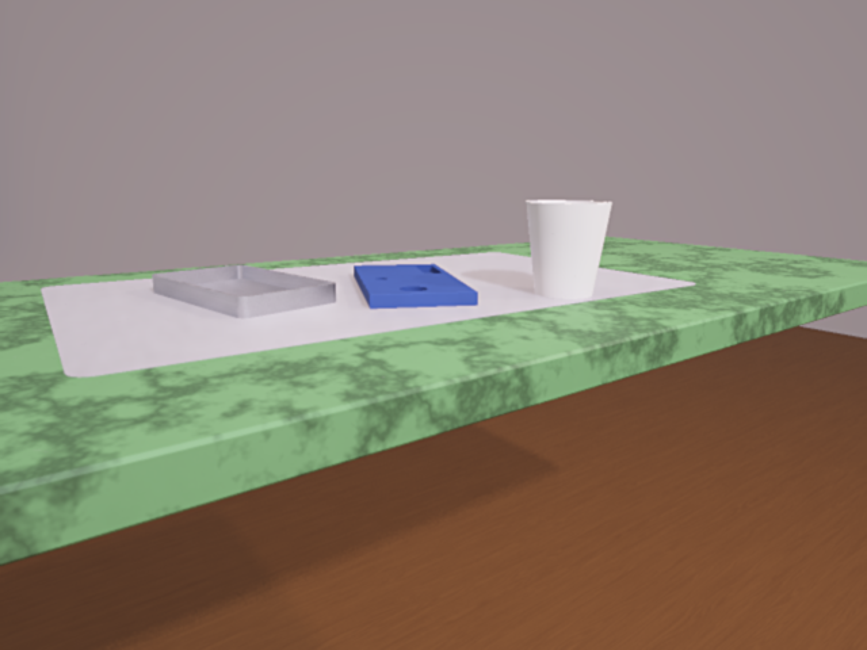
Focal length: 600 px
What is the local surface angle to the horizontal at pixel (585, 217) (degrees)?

82

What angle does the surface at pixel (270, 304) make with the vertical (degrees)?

0

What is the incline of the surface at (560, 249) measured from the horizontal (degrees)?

82

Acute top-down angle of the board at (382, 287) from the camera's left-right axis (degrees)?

78

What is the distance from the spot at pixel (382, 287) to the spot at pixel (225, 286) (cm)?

16.4

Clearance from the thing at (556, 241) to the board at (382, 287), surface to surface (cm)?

6.6

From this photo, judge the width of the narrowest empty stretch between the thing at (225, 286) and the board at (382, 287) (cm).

2.5

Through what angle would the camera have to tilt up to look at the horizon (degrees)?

14

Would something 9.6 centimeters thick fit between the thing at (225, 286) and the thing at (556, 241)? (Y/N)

Y

